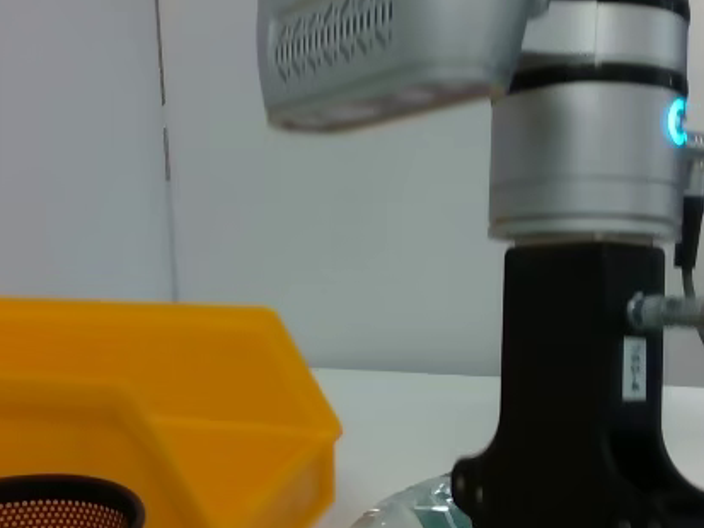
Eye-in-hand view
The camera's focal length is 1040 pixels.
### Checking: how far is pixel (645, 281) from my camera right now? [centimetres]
28.6 centimetres.

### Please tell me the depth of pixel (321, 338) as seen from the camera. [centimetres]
Roughly 87.0 centimetres.

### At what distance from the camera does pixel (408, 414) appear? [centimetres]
Estimated at 73.5 centimetres.

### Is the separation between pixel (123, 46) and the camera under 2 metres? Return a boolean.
True

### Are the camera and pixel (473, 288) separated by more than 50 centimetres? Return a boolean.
True

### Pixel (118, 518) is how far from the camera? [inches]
Close to 12.9 inches.

